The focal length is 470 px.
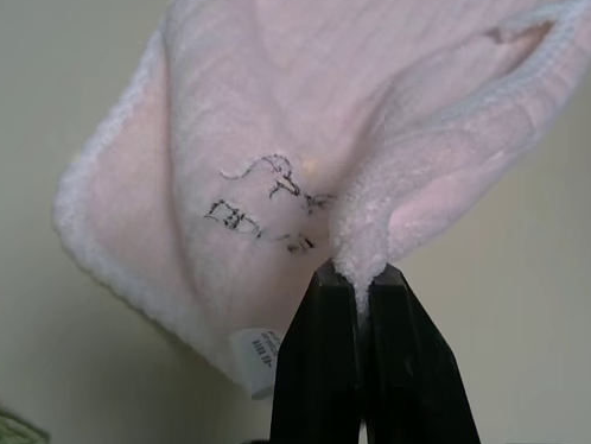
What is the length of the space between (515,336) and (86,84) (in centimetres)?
24.0

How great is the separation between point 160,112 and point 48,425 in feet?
0.470

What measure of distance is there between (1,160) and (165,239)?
0.268ft

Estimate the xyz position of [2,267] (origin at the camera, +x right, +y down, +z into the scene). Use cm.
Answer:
(-12.2, 1.9, 19.7)

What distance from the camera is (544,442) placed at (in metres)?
0.204

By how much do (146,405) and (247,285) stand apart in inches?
2.87

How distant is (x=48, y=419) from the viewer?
18.0 cm

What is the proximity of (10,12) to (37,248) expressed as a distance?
0.420 feet

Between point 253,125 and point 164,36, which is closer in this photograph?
point 253,125

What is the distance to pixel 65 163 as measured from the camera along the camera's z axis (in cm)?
21.5

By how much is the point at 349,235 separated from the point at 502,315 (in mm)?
146

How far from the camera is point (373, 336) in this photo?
3.32 inches

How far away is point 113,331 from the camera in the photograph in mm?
195

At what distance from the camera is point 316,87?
0.213 meters

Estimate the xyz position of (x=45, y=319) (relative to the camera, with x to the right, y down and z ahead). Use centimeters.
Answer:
(-10.2, 4.0, 19.3)

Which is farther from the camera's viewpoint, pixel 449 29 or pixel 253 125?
pixel 449 29

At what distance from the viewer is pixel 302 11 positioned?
0.757ft

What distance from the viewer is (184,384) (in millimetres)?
193

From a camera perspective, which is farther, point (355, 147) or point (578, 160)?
point (578, 160)

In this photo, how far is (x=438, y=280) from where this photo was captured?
223mm

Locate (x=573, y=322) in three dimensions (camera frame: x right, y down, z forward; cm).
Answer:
(13.6, 4.9, 22.4)
